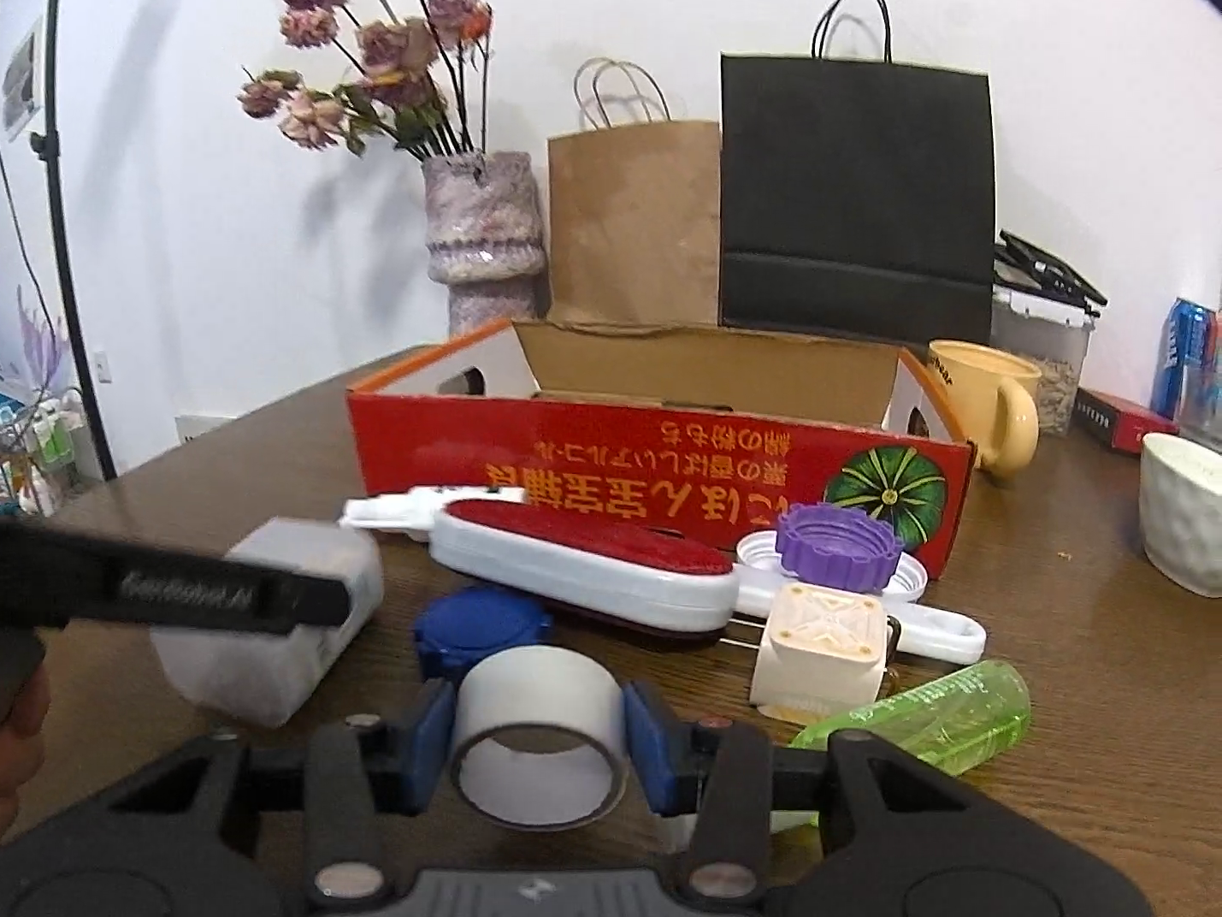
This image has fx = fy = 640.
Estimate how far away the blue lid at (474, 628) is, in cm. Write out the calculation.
Actual size ≈ 5.1 cm
Opposite edges: (416, 655), (537, 600)
Size in pixels = √((537 - 416)² + (655 - 600)²) = 133 px
Distance from the camera = focal length · actual size / size in pixels = 640 · 5.1 / 133 = 24.5 cm
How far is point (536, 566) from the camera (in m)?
0.241
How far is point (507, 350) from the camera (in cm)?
50.9
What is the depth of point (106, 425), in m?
1.475
